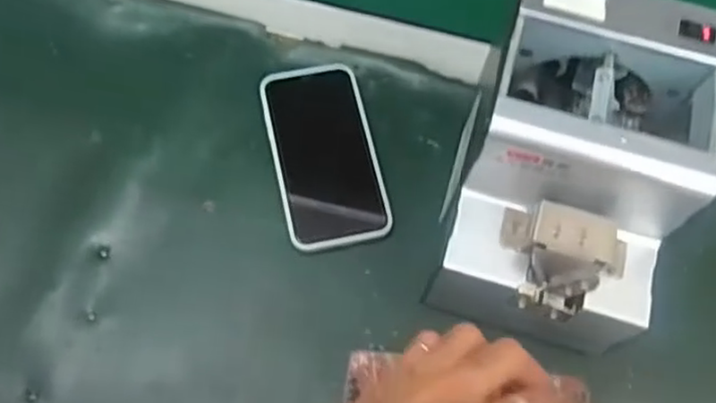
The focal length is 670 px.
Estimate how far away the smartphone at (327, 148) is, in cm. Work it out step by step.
Edge pixels: (308, 67), (346, 247)
Real size parallel to the image plane ≈ 13.8 cm
Apparent size = √((346 − 308)² + (247 − 67)²) = 184 px
Depth = focal length × real size ÷ apparent size = 670 × 13.8 ÷ 184 = 50.2 cm
